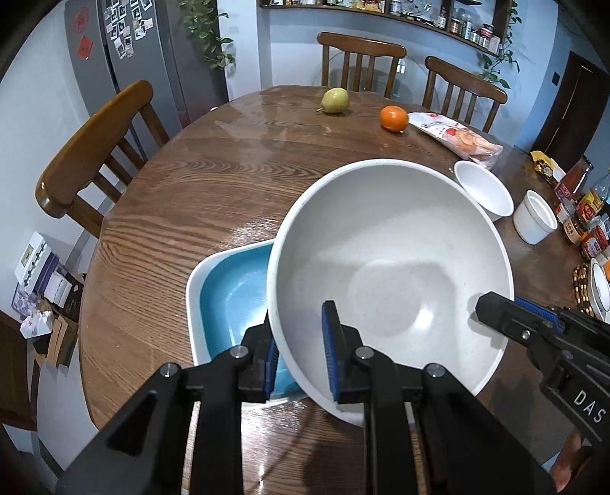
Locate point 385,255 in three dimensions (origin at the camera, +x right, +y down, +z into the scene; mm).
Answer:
(55, 4, 156)

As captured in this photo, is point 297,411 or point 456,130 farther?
point 456,130

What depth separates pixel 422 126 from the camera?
408 millimetres

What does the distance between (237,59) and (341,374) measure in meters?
1.50

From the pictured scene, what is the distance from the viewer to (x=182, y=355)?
0.613ft

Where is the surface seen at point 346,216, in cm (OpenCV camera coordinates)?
(2.4, -2.0, 13.9)

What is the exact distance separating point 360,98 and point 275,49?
1016mm

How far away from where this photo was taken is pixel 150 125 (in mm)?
451

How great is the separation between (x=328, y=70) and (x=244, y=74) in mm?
506

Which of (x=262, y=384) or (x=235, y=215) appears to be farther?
(x=235, y=215)

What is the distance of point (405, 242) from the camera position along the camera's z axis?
0.15m

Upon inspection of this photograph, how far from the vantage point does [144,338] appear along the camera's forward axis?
0.19m

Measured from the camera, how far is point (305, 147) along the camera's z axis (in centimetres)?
36.5

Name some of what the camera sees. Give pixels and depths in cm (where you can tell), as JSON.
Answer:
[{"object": "blue square dish", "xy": [233, 301], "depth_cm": 20.6}, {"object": "round wooden table", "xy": [198, 190], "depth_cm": 30.5}, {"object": "beaded trivet", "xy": [581, 284]}]

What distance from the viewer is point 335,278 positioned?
14.6 cm

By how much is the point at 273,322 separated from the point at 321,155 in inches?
12.59

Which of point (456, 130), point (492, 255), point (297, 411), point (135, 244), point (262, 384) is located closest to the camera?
point (262, 384)

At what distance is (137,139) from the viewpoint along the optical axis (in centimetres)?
101.9
